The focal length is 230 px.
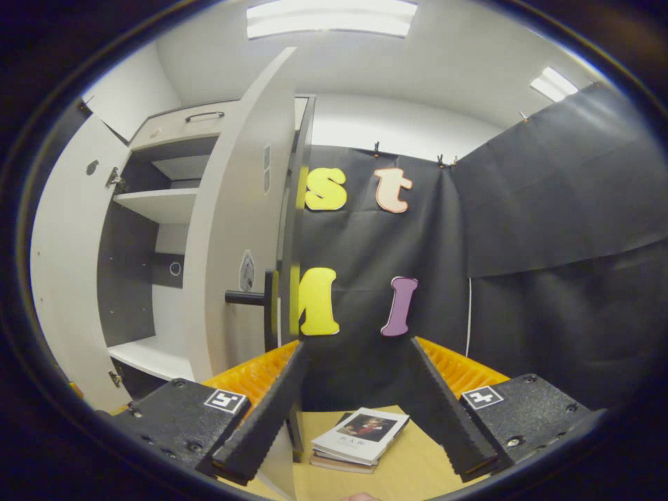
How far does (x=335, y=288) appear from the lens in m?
0.80

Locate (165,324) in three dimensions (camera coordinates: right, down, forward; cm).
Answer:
(-55.0, 26.3, 53.5)

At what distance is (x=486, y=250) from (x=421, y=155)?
72.4 cm

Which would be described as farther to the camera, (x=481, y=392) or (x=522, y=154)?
(x=522, y=154)

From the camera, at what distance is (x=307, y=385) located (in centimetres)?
73.4

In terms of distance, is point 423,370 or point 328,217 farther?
point 328,217

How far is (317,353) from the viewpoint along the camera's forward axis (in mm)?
751

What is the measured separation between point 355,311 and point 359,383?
35.9 centimetres

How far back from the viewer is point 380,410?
70.5 cm

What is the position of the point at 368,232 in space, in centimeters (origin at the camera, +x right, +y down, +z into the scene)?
(13.3, -7.8, 85.4)

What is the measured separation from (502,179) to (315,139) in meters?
0.94

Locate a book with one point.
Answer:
(358, 435)

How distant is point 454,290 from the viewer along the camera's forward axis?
0.80 meters

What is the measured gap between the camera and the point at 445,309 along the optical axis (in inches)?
31.24

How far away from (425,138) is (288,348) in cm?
157.4

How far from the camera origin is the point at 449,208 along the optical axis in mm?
917

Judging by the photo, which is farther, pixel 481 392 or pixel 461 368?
pixel 461 368

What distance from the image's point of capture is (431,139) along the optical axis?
1.24m
